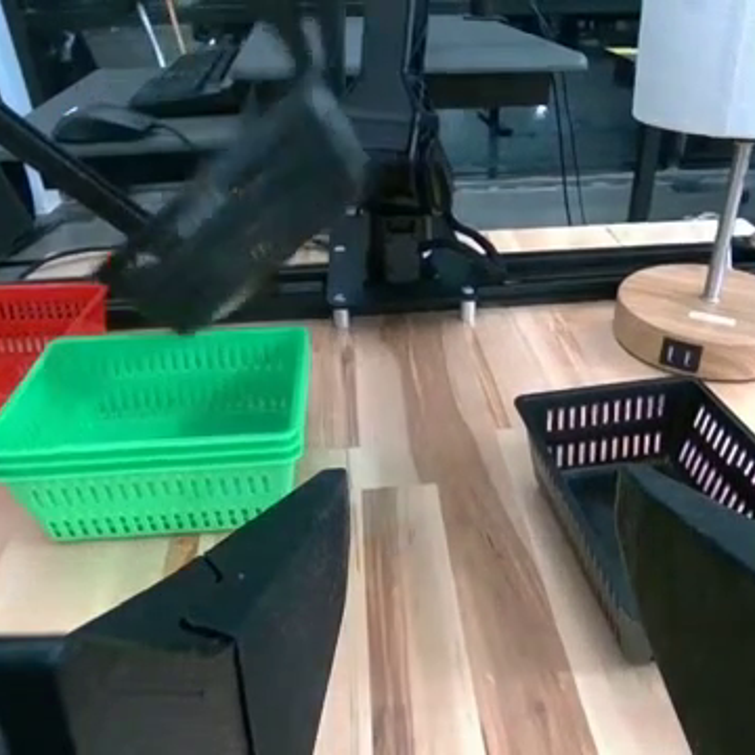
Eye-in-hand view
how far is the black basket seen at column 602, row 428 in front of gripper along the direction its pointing 0.264 m
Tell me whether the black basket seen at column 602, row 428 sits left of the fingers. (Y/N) N
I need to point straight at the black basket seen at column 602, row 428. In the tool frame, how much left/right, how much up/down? 0.091 m to the right, then 0.110 m down
